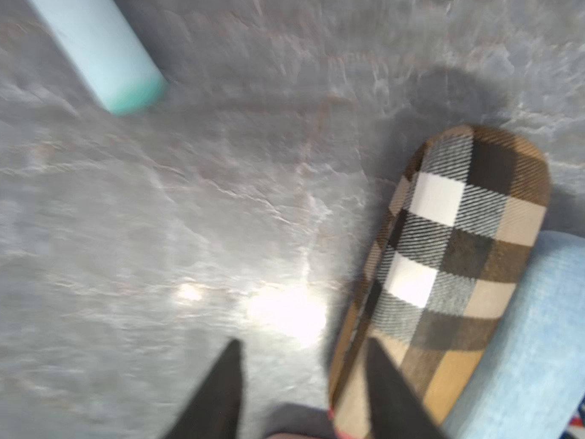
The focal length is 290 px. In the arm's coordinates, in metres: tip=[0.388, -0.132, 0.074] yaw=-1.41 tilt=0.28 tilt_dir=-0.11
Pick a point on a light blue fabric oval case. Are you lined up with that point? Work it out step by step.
Light blue fabric oval case: pixel (538, 339)
Spot straight below the gripper: (288, 271)
Error right in the image ≈ 0.109 m
Error up in the image ≈ -0.017 m
Image right, in the arm's axes = (cos(yaw), sin(yaw)) = (cos(-1.41), sin(-1.41)) = (0.160, -0.987)
Image up, in the arm's axes = (-sin(yaw), cos(yaw)) = (0.987, 0.160)
Move = error right × image right + error up × image up = 0.109 × (0.160, -0.987) + (-0.017) × (0.987, 0.160) = (0.001, -0.110) m
Target = tip + move = (0.388, -0.132) + (0.001, -0.110) = (0.389, -0.242) m
Distance to move = √(0.001² + (-0.110)²) = 0.110 m
Lined up (within 0.02 m)? 0.110 ≥ 0.02, so no
